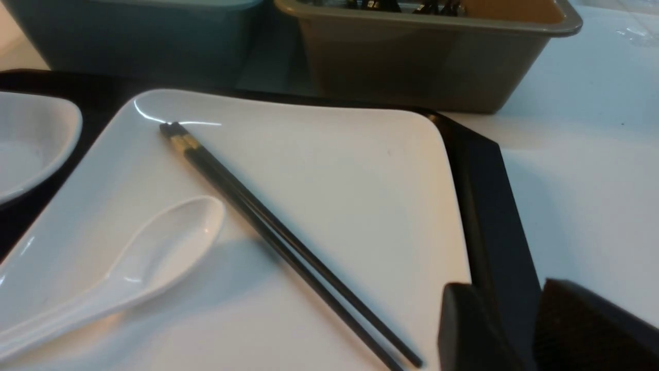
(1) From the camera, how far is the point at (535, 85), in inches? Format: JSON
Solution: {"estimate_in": 18.9}
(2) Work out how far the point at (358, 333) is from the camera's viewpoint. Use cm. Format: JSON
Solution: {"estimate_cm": 25.9}
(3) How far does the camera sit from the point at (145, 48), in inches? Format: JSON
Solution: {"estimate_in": 15.0}
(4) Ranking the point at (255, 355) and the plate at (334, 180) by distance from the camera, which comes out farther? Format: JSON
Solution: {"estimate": "plate at (334, 180)"}
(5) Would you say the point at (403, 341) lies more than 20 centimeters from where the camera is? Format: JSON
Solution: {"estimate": true}
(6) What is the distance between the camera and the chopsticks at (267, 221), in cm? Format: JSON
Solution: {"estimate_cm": 31.1}
